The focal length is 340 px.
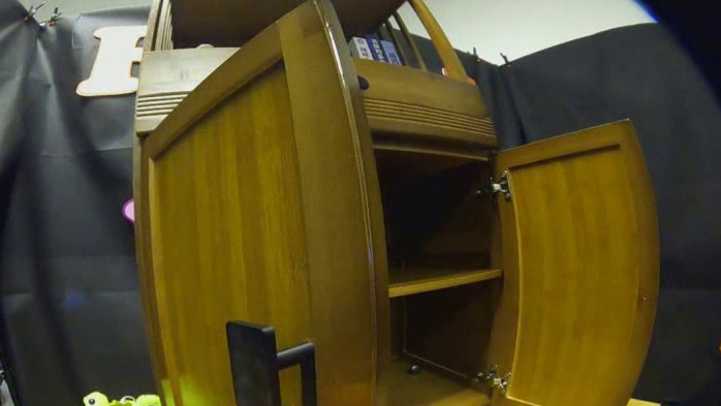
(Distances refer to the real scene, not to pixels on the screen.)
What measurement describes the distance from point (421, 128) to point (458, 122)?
88 millimetres

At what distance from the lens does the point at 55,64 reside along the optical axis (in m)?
0.538

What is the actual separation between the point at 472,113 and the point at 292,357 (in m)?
0.550

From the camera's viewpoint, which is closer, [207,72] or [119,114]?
[207,72]

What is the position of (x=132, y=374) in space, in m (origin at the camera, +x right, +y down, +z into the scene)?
(-0.502, 0.440, 0.521)

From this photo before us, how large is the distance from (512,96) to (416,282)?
4.016 ft

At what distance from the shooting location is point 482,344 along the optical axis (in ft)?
1.885

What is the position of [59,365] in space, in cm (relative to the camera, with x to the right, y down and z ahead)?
(-64.2, 38.8, 40.8)

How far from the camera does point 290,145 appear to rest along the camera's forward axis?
16.4 centimetres

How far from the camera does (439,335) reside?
71.4 cm

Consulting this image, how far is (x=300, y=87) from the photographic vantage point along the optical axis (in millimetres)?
160

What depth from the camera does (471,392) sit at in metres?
0.568

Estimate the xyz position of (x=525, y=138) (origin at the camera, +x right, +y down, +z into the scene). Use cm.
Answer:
(71.9, -33.1, 127.0)

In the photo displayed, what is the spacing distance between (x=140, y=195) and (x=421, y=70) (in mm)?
486

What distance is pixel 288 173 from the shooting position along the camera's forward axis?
0.165m

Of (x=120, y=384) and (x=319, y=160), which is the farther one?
(x=120, y=384)

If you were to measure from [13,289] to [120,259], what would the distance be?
26.5cm

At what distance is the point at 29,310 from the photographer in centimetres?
38.3

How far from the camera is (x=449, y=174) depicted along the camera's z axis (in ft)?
2.219

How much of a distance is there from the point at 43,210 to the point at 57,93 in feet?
1.194

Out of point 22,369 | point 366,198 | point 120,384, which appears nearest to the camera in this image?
point 366,198

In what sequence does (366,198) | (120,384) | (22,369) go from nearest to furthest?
1. (366,198)
2. (22,369)
3. (120,384)

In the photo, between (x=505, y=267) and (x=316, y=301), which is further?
(x=505, y=267)
